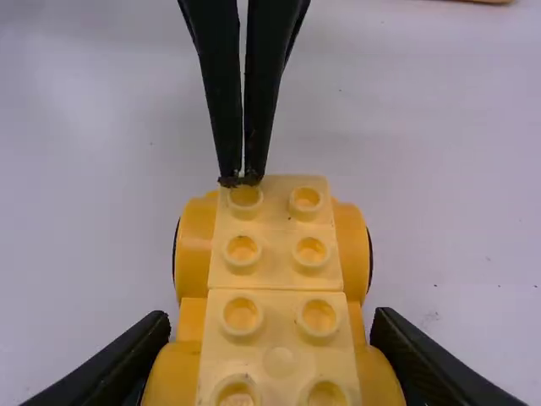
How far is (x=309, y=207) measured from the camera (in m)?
0.084

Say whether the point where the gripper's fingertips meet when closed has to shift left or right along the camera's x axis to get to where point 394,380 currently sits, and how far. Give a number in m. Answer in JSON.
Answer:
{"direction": "right", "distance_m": 0.027}

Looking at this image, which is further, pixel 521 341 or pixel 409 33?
pixel 409 33

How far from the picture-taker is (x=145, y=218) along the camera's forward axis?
0.136 meters

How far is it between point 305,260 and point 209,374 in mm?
31

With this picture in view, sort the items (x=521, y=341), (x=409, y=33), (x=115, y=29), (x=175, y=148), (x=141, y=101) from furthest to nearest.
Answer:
(x=409, y=33)
(x=115, y=29)
(x=141, y=101)
(x=175, y=148)
(x=521, y=341)

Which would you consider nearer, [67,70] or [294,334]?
[294,334]

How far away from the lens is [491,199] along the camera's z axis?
0.153 metres

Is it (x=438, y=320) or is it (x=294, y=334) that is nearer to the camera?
(x=294, y=334)

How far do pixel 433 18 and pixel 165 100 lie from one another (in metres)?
0.255

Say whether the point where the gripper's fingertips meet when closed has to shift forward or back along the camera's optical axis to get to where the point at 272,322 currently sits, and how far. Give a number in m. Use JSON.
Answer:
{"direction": "back", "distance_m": 0.024}

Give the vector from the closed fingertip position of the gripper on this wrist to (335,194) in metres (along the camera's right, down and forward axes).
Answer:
(0.028, -0.041, 0.055)

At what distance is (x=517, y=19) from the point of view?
1.002 feet

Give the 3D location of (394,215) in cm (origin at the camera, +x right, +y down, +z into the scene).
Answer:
(5.3, 0.4, 14.4)

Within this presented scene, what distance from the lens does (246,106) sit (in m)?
0.074

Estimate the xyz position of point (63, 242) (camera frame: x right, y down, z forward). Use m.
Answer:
(-0.080, 0.014, 0.127)

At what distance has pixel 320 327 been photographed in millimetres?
72

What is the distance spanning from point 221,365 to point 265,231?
3.2cm

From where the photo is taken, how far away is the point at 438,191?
15.4cm

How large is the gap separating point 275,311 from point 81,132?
15.1 centimetres

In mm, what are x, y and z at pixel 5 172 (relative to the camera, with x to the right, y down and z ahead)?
(-121, -15, 149)

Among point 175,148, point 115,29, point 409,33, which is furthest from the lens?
point 409,33

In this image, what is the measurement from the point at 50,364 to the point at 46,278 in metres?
0.031

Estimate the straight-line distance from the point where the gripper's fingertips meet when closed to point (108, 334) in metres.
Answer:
0.055

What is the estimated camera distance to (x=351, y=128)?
7.16 inches

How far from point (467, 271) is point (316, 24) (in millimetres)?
232

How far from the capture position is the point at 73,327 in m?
0.107
